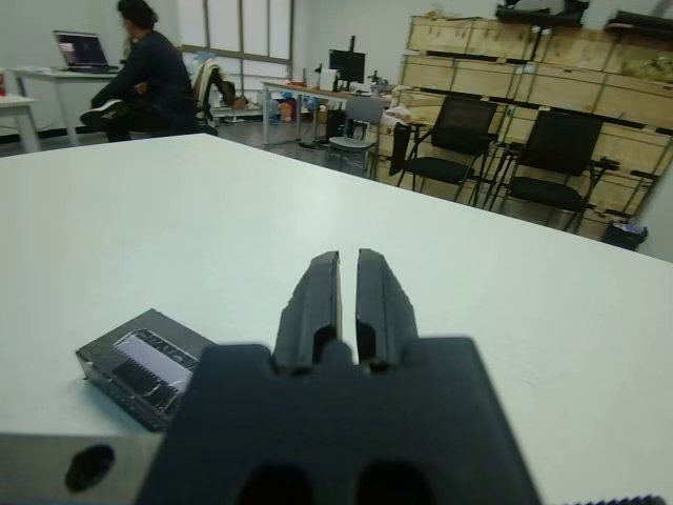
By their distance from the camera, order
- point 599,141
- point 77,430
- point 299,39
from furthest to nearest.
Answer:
point 299,39 → point 599,141 → point 77,430

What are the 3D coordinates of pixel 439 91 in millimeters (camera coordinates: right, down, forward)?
(776, -1509, 2627)

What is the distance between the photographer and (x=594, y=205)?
2.232m

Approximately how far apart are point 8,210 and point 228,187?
284mm

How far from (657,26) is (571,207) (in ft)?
3.959

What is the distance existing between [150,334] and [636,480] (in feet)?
1.074

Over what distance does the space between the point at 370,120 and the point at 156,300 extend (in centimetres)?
278.8

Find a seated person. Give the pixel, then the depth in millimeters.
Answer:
(147, 69), 1825 millimeters

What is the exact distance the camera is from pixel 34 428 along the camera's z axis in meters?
0.170

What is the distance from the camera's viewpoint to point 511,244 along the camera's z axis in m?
0.462

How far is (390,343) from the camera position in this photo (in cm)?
7.5

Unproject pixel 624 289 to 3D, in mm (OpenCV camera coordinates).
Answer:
(342, 24, 381)

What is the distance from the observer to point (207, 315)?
26.7cm

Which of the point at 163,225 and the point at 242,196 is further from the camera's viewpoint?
the point at 242,196

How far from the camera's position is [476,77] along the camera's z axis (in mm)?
2411

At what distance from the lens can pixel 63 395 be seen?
0.190 m

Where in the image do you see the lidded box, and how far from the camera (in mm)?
[147,364], 193 mm

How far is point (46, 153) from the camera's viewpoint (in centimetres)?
60.0

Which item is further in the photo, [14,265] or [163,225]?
[163,225]
